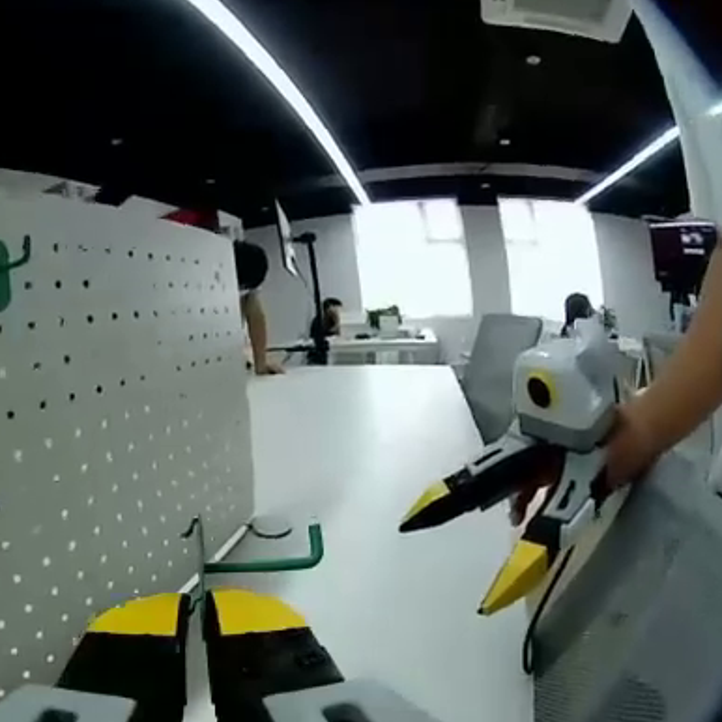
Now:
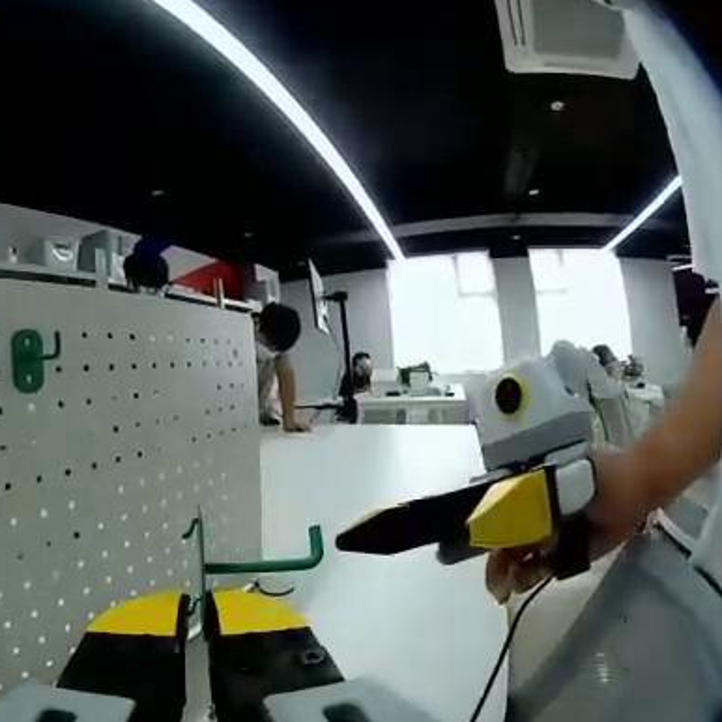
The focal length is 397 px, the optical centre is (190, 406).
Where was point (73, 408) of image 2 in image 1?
[45, 330]
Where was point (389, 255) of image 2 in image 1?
[355, 200]
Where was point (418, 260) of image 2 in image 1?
[384, 206]
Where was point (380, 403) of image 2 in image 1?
[350, 345]
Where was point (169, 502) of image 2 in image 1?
[156, 438]
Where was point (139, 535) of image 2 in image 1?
[127, 477]
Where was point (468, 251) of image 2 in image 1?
[436, 198]
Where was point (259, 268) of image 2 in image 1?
[222, 215]
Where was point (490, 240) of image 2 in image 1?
[459, 187]
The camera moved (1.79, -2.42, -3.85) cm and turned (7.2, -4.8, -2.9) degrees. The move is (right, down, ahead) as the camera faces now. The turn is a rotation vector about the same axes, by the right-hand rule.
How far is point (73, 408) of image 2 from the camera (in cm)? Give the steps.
Match in image 1: (45, 330)
Lens distortion: too large to triangulate
Estimated depth ≈ 29.2 cm
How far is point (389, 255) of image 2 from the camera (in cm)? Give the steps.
Match in image 1: (355, 200)
Lens distortion: too large to triangulate
Estimated depth ≈ 473.1 cm
